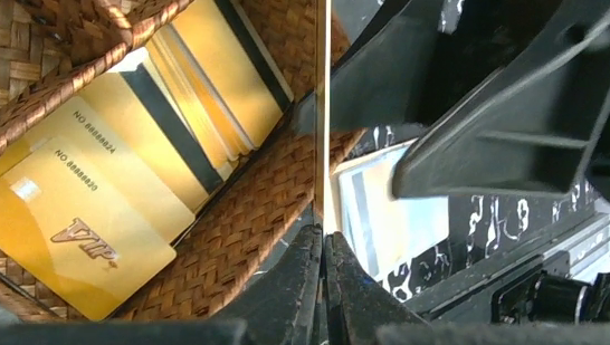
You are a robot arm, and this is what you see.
Give the 3D distance separating the spot at (72, 242) and the spot at (558, 127).
Answer:
Approximately 8.8 inches.
The spot at (532, 155) is how far from the spot at (423, 35)?
Answer:
Approximately 3.1 inches.
Calculate the distance from the spot at (421, 296) to the spot at (203, 97).
Answer:
Approximately 11.4 inches.
Depth to the spot at (421, 296), please.
Answer:
Approximately 17.5 inches.
Please determine whether the spot at (72, 242) is closer to the camera than the spot at (532, 155).
Answer:
No.
Judging by depth only, is the spot at (423, 35) nearer to the viewer than the spot at (438, 266)?
Answer:
Yes.
Report the depth value at the spot at (558, 127).
Answer:
Approximately 7.1 inches.
Distance of the spot at (203, 97) from the lens?
Answer:
Approximately 10.5 inches.
